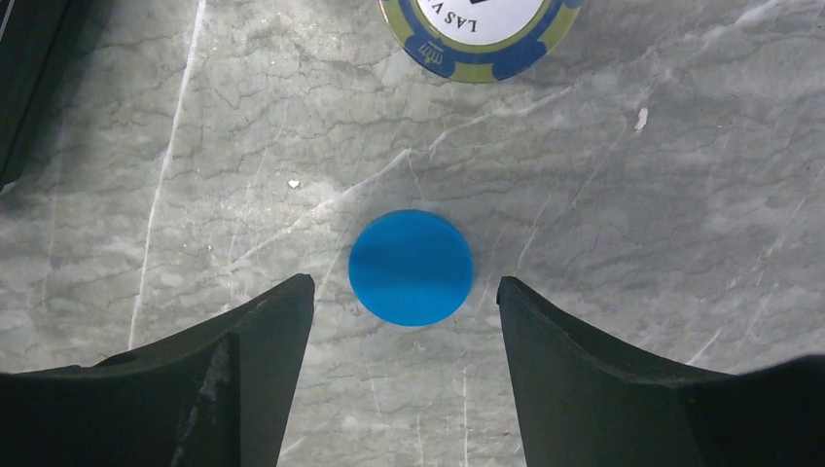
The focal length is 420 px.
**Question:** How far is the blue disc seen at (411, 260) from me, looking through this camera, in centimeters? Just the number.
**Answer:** 16.7

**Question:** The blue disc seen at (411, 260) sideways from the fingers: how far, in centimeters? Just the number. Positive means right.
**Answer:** 0.2

